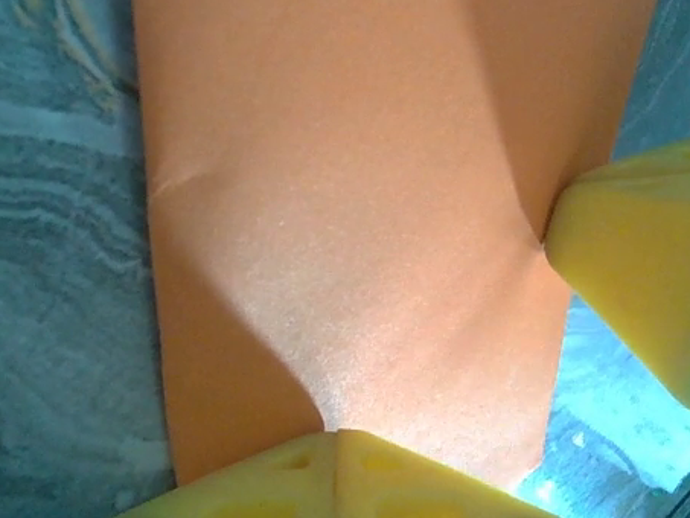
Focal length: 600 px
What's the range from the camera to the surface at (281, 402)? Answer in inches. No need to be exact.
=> roughly 3 in
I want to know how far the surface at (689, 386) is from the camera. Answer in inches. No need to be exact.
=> roughly 4 in
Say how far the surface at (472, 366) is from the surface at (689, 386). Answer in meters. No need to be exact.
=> roughly 0.04 m
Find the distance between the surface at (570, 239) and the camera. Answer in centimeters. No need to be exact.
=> roughly 11 cm
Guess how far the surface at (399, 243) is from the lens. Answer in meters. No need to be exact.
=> roughly 0.08 m
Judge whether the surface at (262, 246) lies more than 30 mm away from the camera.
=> yes
